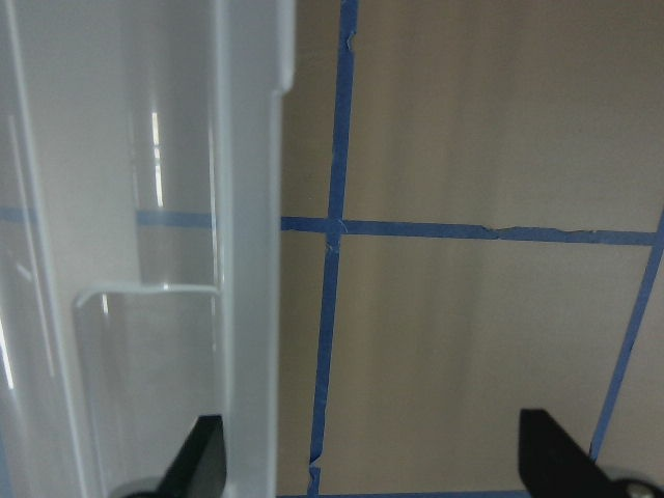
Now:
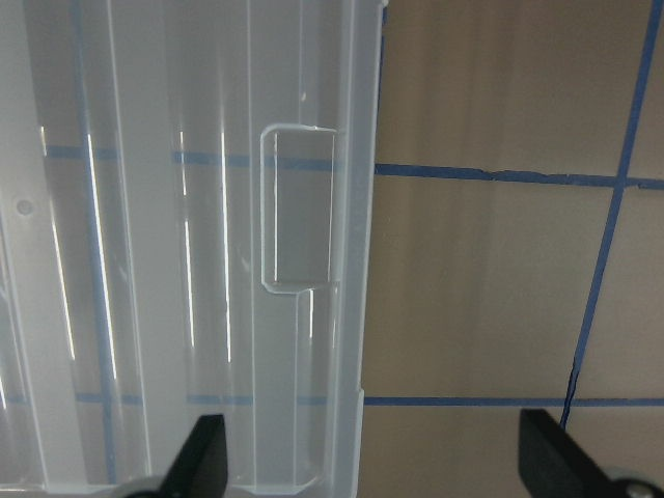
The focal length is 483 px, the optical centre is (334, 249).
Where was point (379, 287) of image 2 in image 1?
[348, 371]
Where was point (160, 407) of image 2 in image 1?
out of view
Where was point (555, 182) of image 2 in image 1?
[577, 240]
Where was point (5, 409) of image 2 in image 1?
out of view
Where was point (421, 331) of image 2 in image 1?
[403, 420]
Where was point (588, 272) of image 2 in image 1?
[614, 347]
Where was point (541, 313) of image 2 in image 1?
[552, 396]
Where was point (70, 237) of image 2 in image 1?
out of view
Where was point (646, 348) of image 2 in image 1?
out of view
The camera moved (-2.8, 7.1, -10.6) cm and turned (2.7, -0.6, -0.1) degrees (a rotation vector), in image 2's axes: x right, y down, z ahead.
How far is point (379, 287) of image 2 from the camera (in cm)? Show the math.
In image 1: (348, 371)
Lens distortion: small
Corrected for the turn = (348, 371) rotated by (-2.7, 0.6, 0.1) degrees = (353, 396)
Shift in y = 396 − 287 = 109 px
Pixels from centre = 396 − 249 = 147 px
Depth = (focal length × move down − pixels from centre × move ahead) / shift = (483 × 7.1 − 147 × (-10.6)) / 109 = (3429.3 − (-1558.2)) / 109 = 4987.5 / 109 = 45.8 cm
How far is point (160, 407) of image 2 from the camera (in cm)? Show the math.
In image 1: out of view, so can't triangulate
Estimated depth ≈ 48.3 cm
